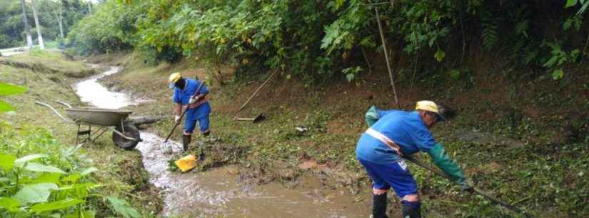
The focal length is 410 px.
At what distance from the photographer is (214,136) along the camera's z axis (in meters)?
8.53

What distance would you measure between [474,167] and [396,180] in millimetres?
1906

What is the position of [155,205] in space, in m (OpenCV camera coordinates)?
(-1.75, 1.21, 5.12)

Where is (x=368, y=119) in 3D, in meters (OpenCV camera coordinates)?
(0.83, 0.11, 4.61)

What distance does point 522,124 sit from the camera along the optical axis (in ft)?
19.8

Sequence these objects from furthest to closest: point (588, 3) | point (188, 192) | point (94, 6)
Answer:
point (94, 6) > point (188, 192) > point (588, 3)

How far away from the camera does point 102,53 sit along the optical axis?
41062 mm

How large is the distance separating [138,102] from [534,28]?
42.3 ft

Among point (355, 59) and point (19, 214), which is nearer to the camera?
point (19, 214)

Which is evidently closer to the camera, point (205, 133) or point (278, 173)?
point (278, 173)

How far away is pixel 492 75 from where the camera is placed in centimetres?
689

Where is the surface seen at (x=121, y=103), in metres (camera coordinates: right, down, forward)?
(-6.55, -0.22, 15.41)

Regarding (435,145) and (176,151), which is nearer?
(435,145)

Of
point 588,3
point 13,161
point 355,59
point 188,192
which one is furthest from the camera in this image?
point 355,59

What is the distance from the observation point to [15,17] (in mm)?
55219

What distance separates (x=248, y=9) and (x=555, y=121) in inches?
222

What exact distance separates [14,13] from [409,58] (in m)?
68.6

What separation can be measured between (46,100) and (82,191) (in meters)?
11.8

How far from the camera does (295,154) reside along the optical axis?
23.3 ft

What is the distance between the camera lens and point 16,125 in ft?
27.6

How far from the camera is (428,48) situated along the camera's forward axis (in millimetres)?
7852

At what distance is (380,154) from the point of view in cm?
404

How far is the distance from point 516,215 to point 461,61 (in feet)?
11.9
